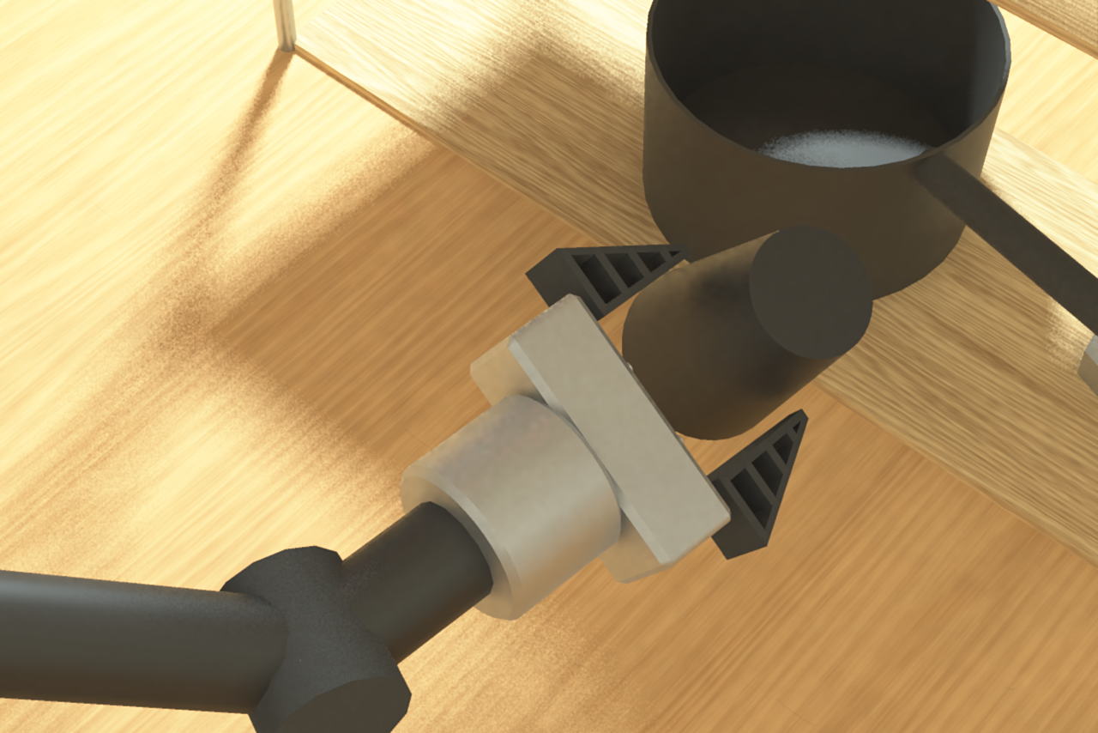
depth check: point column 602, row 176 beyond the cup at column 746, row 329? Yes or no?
Yes.
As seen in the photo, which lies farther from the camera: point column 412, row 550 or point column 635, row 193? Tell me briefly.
Point column 635, row 193 is more distant.
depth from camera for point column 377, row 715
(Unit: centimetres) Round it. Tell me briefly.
About 74 centimetres from the camera.
